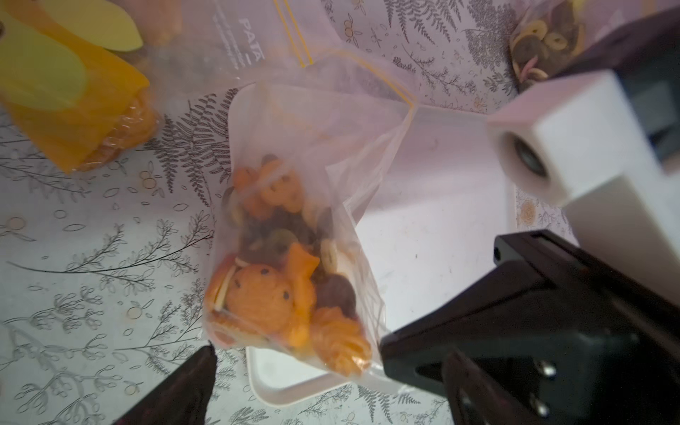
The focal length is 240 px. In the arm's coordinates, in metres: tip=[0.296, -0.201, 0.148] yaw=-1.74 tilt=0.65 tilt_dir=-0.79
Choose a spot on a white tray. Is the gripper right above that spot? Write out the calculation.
White tray: at (442, 221)
Going straight down, the gripper lands at: (303, 321)
Offset right in the picture ~ 0.206 m
Offset up in the picture ~ 0.057 m
Picture right, in the arm's axes = (cos(yaw), sin(yaw)) = (cos(-1.74), sin(-1.74)) = (-0.168, -0.986)
Picture up, in the arm's axes = (-sin(yaw), cos(yaw)) = (0.986, -0.168)
Move = offset right * picture right + offset up * picture up = 0.206 * (-0.168, -0.986) + 0.057 * (0.986, -0.168) = (0.022, -0.213) m
New position = tip + move = (0.296, -0.201) + (0.022, -0.213) = (0.318, -0.414) m
Distance to move = sqrt(0.022**2 + (-0.213)**2) = 0.214 m
Lined up (within 0.02 m)? 0.214 >= 0.02, so no
